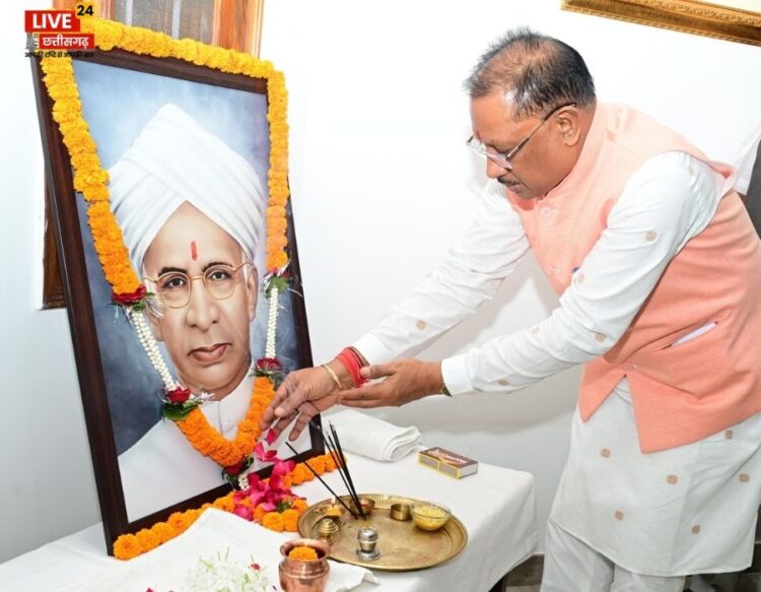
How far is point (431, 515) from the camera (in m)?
1.815
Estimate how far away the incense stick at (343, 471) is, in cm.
191.2
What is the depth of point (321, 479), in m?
1.908
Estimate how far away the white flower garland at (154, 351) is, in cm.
176.6
